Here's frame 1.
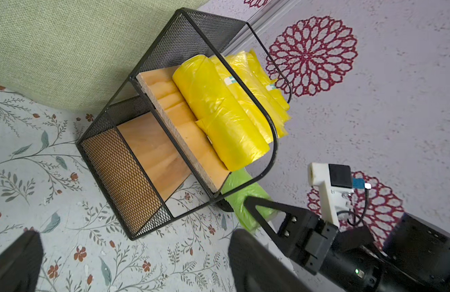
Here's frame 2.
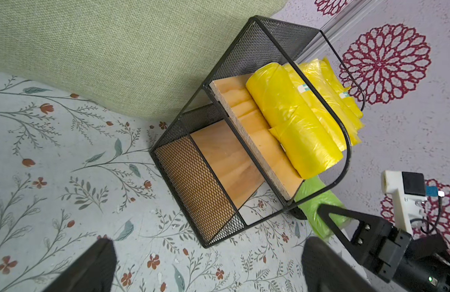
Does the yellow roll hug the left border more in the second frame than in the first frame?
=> no
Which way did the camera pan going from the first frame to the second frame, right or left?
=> left
